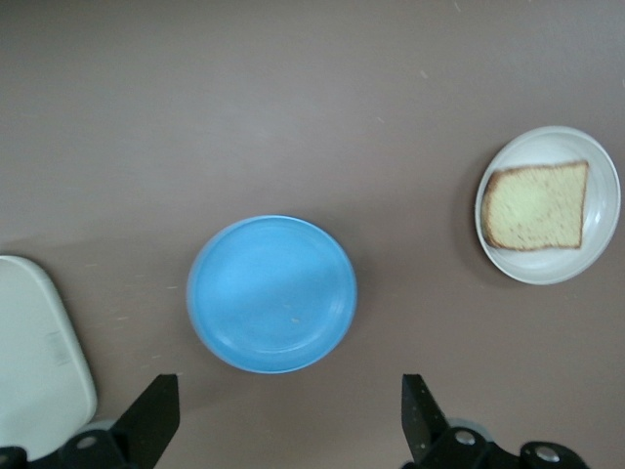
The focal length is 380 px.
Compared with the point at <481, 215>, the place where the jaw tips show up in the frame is lower.
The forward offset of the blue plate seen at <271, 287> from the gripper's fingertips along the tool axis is 12.2 inches.
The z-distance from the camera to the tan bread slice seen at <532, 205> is 18.8 inches.
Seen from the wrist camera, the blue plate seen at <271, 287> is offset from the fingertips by 1.8 inches to the left.
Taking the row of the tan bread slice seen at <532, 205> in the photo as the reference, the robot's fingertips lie below it.
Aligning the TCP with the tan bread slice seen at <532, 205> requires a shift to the right.
